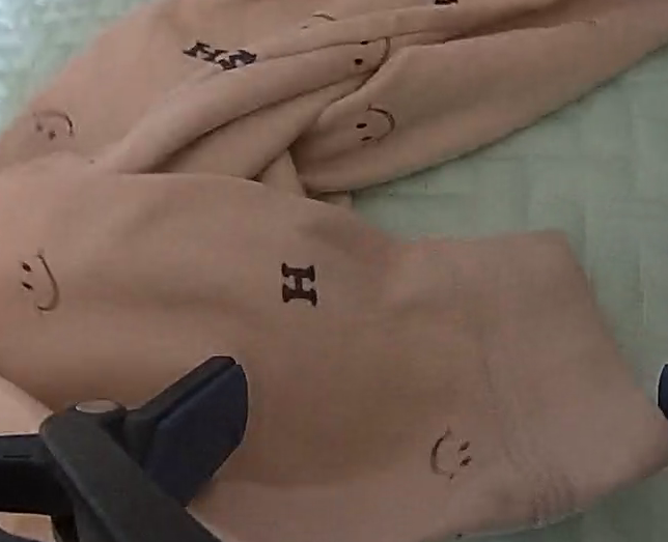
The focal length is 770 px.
[INFO] farther object (point <112, 95> | point <225, 372>): point <112, 95>
[INFO] camera range to point <363, 427> (inches): 6.7
[INFO] 3D dist point <363, 427> to point <643, 346> (inches): 2.9
[INFO] 3D dist point <536, 219> to point <362, 8> (inches): 3.3
